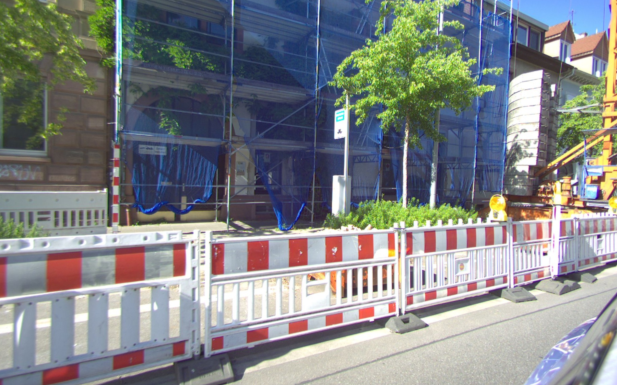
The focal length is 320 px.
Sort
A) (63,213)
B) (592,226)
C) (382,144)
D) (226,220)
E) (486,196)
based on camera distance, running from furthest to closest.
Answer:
(486,196) → (382,144) → (226,220) → (63,213) → (592,226)

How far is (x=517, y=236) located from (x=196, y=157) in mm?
6875

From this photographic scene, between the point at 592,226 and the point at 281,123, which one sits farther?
the point at 281,123

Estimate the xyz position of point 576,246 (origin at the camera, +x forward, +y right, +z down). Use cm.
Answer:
(576, 474, 92)

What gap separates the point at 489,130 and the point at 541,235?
981 cm

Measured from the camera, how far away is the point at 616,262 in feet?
22.6

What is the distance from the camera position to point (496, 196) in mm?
16911

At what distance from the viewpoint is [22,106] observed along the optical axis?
11.8 m

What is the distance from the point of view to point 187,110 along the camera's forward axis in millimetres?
9631

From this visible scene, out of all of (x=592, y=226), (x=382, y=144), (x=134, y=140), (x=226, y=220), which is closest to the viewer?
(x=592, y=226)

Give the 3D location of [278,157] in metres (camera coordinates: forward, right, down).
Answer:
(9.03, -0.86, -0.96)

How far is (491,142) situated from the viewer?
45.4ft

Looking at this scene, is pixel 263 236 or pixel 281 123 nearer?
pixel 263 236

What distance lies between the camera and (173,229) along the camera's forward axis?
8.39 meters

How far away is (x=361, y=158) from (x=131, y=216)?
7651 mm

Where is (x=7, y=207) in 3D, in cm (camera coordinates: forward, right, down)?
(597, -564, 28)

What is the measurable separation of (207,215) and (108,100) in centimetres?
406

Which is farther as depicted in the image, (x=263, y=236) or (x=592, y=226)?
(x=263, y=236)

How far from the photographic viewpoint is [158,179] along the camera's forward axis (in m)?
7.58

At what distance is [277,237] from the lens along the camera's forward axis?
8.07 metres

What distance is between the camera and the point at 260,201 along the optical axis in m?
10.6

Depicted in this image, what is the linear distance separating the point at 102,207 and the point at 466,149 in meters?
15.0

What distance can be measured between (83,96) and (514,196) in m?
13.9
